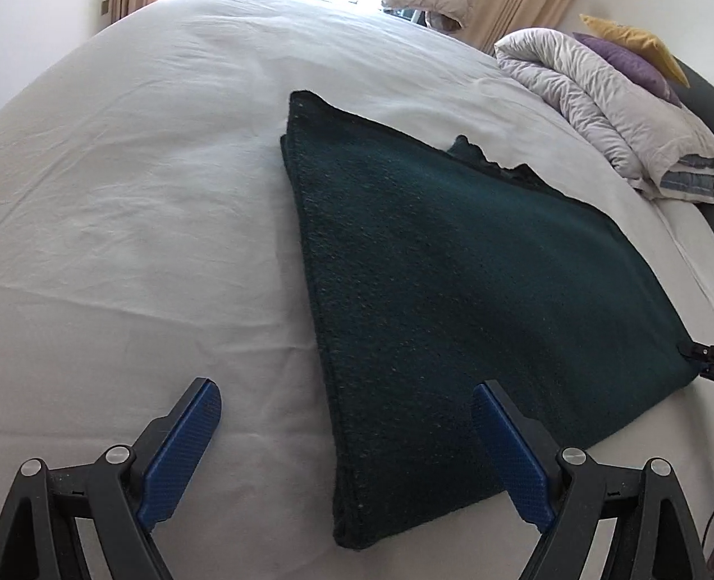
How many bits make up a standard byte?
Eight bits
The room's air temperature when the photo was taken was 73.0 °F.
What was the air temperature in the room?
73.0 °F
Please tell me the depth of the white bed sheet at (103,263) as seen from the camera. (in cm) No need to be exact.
~14 cm
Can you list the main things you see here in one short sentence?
There is a dark green folded cloth on a white bed sheet, a bunched-up light-coloured duvet, yellow and purple cushions, tan curtains and a gripper with blue pads.
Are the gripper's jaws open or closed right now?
Open
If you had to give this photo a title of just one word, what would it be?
Folding
